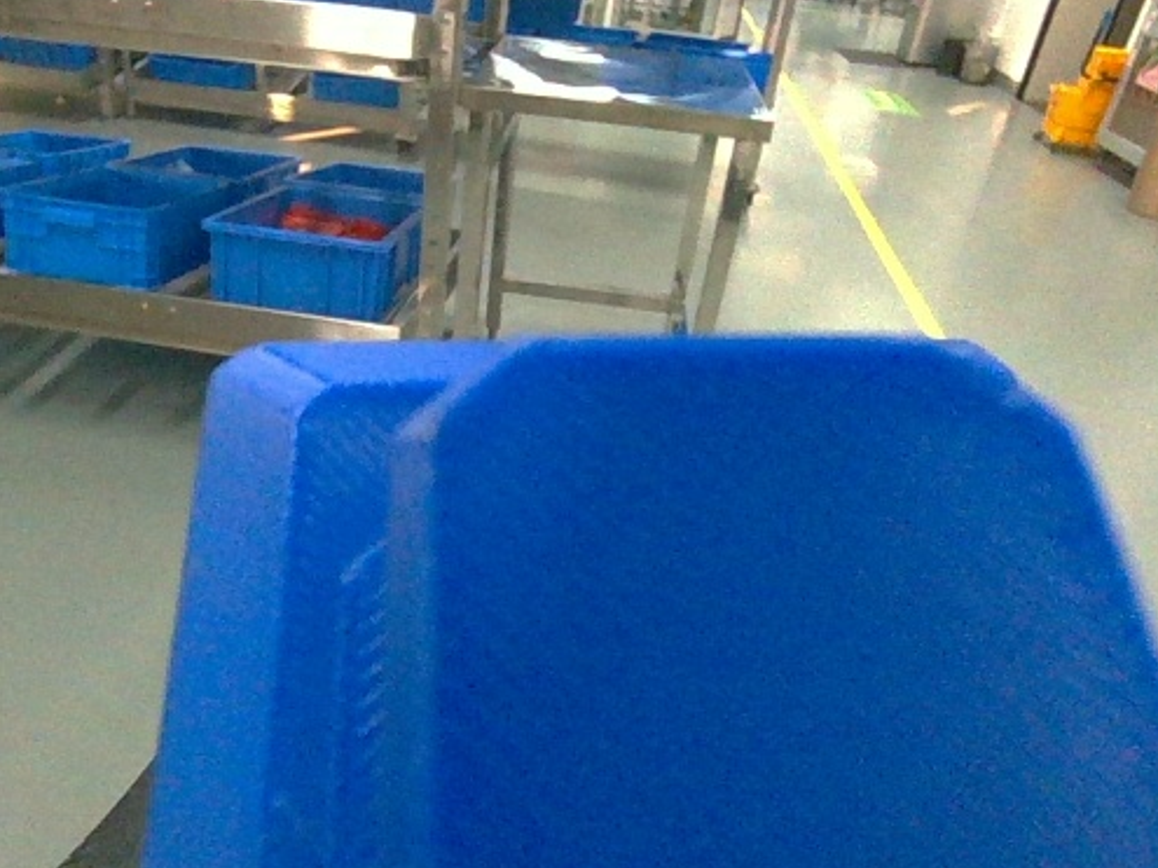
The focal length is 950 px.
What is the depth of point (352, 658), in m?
0.067
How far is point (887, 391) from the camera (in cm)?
6.2
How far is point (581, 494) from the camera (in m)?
0.059
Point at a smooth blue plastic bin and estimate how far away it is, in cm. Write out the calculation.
Position in the image: (274, 267)
Endpoints: (215, 236), (414, 261)
Size in pixels = √((414 - 215)² + (261 - 236)²) = 201 px
Physical size ≈ 39.5 cm
Depth = focal length · physical size / size in pixels = 950 · 39.5 / 201 = 186.7 cm
